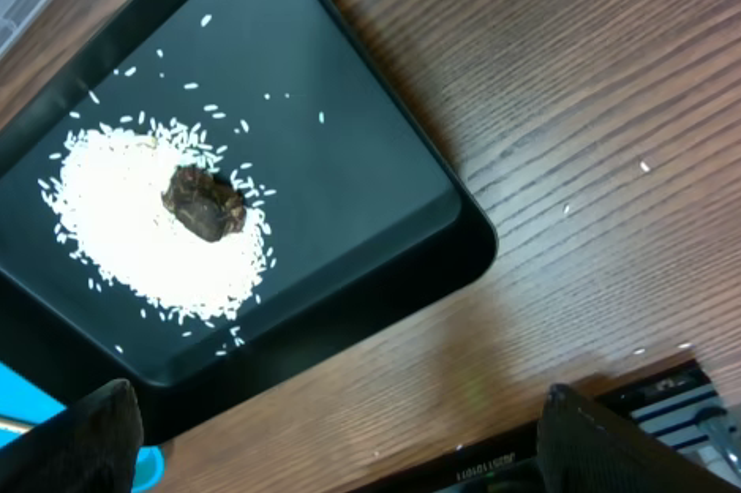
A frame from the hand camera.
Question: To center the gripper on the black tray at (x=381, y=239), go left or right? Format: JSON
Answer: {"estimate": "right"}

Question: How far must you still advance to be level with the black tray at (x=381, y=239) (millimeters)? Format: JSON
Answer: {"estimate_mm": 184}

